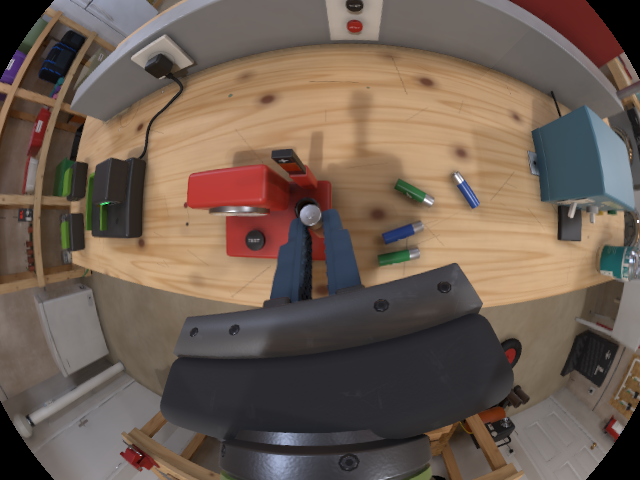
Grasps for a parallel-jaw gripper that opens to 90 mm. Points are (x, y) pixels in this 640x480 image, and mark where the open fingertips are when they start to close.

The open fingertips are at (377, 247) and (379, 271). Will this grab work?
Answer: Yes

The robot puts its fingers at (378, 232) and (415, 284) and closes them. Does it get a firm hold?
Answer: No

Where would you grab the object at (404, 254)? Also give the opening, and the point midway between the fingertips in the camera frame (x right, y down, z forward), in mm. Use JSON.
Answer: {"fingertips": [[365, 257], [427, 253]], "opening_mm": 78, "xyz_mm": [91, 18, 241]}

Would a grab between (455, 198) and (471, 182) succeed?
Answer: Yes

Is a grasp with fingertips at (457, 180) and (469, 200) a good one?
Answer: No

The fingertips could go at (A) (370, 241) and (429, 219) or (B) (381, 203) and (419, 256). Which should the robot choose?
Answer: A

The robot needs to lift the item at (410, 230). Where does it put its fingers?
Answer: [[370, 241], [430, 221]]

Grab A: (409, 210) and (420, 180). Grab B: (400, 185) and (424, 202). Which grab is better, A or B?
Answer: A

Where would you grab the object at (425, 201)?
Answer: [[407, 207], [418, 181]]

